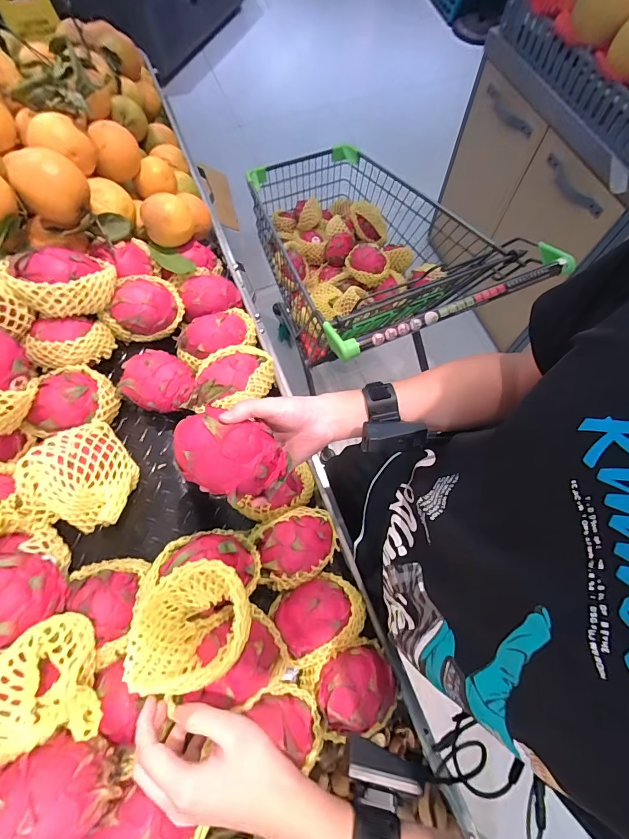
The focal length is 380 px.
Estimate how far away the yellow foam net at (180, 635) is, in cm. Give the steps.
Edge pixels: (187, 562), (187, 694)
Actual span ≈ 13.6 cm
Span in pixels = 694 − 562 = 132 px
Distance from the camera = focal length × actual span / span in pixels = 380 × 13.6 / 132 = 39.2 cm
